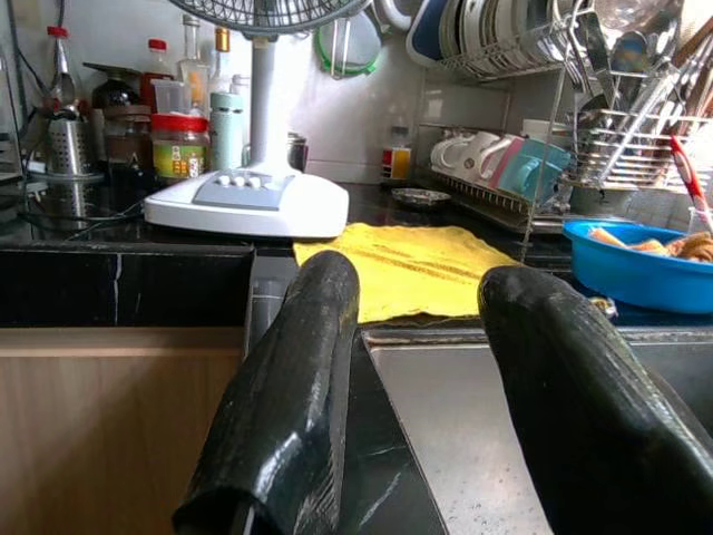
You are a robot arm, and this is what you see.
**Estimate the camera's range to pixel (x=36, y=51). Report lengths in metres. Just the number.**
0.821

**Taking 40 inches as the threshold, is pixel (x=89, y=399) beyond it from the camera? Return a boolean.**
false

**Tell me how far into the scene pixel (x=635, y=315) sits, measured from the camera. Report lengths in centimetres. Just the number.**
41.7

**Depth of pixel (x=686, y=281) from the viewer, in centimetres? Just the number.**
40.6

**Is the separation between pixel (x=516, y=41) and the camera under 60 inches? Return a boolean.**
true

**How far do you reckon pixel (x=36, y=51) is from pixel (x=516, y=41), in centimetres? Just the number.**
84.3

